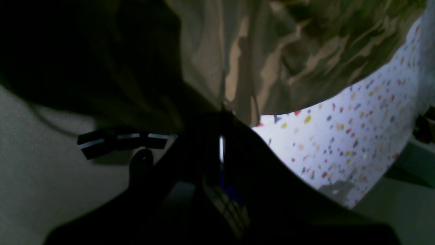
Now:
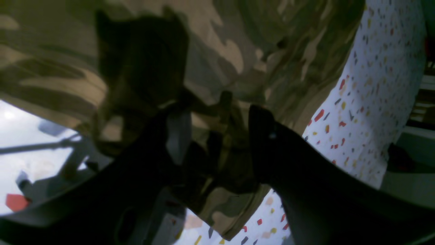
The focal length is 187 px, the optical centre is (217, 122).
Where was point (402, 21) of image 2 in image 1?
out of view
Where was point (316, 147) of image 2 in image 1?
[386, 64]
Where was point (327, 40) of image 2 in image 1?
out of view
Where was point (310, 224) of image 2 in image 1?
on the gripper
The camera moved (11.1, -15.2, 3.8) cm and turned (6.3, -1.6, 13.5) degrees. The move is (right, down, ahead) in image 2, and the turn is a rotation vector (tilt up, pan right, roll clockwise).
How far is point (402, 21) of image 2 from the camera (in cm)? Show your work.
Same point in image 1: out of view, so can't triangulate
Depth: about 33.3 cm
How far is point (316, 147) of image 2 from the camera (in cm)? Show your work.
Same point in image 1: (386, 64)
Lens distortion: small
With the camera's turn undone = (386, 64) rotated by (-6.3, 1.6, -13.5) degrees = (373, 47)
Disparity in y = 47 - 147 = -100 px
Pixels from centre = 47 - 122 = -75 px
Depth = (focal length * move down - pixels from centre * move ahead) / disparity = (187 * (-15.2) - (-75) * 3.8) / (-100) = (-2842.4 - (-285)) / (-100) = -2557.4 / (-100) = 25.6 cm
